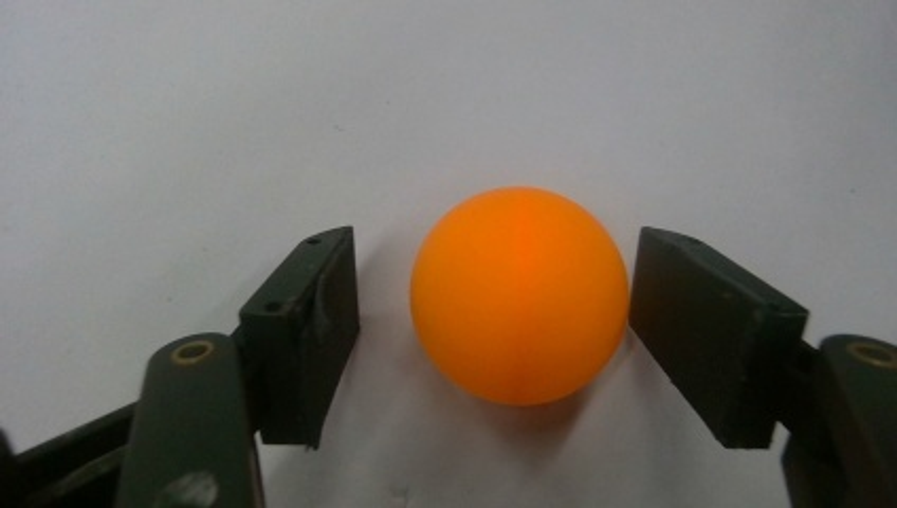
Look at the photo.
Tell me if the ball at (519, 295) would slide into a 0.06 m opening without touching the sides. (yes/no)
yes
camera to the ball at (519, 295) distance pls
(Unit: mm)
72 mm
